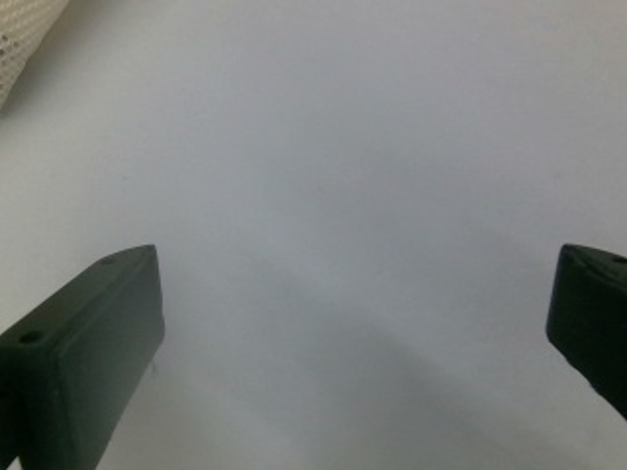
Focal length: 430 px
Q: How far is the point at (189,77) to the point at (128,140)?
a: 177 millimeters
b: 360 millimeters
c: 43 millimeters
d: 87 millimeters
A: c
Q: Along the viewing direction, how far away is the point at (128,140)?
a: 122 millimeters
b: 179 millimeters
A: b
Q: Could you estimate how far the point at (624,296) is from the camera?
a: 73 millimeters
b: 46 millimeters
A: a
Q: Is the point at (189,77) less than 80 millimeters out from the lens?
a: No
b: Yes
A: a
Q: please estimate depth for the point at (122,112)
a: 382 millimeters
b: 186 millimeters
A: b
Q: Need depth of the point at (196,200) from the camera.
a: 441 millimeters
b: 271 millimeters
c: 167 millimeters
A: c
